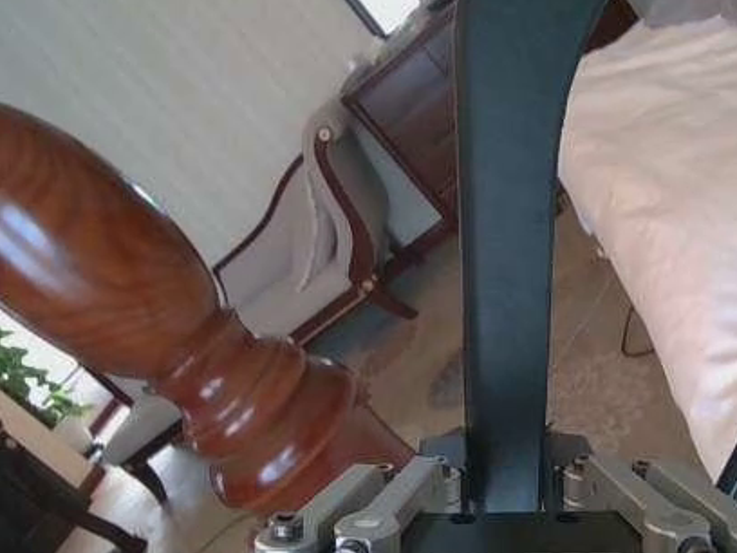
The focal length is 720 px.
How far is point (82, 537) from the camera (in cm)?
375.4
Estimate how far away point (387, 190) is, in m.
3.55
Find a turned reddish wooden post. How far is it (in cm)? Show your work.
Location: (22, 206)
Edges: (36, 331), (149, 202)
Apparent size = √((149 - 36)² + (331 - 202)²) = 171 px
Physical size ≈ 7.2 cm
Depth = focal length · physical size / apparent size = 720 · 7.2 / 171 = 30.3 cm
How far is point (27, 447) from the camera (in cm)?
430.9
